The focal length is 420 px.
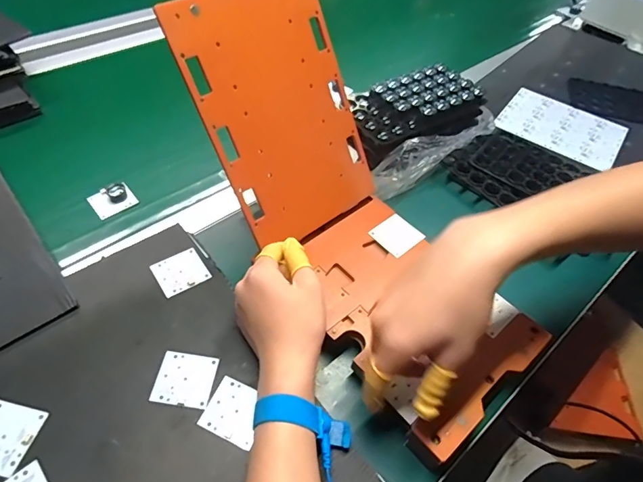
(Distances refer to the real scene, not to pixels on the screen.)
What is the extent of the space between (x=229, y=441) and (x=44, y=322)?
19.8cm

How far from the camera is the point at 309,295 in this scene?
13.46 inches

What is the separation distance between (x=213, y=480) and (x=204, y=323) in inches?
5.15

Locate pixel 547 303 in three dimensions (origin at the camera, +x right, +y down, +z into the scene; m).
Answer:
(0.252, 0.070, 0.472)

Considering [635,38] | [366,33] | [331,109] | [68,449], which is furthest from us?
[366,33]

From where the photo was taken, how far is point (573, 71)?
2.505 feet

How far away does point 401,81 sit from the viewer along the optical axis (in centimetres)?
56.9

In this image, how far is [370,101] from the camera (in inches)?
21.52

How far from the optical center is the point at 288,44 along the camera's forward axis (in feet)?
1.300

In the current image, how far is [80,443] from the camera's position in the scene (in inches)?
12.18

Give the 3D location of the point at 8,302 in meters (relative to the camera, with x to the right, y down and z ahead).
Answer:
(-0.284, 0.056, 0.369)

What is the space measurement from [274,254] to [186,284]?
104 millimetres

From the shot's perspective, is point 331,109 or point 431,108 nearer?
point 331,109

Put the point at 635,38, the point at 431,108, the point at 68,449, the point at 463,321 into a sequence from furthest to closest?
1. the point at 635,38
2. the point at 431,108
3. the point at 68,449
4. the point at 463,321

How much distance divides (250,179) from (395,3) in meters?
1.361

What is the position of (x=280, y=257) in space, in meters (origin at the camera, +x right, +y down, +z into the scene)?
(-0.036, 0.014, 0.368)

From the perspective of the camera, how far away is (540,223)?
298mm

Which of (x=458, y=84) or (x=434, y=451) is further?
(x=458, y=84)

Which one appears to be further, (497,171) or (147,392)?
(497,171)

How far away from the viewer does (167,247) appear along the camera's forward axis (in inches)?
17.11

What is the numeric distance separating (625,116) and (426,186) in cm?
39.4

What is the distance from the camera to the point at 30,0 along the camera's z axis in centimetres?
108.8

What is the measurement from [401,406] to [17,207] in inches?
16.72
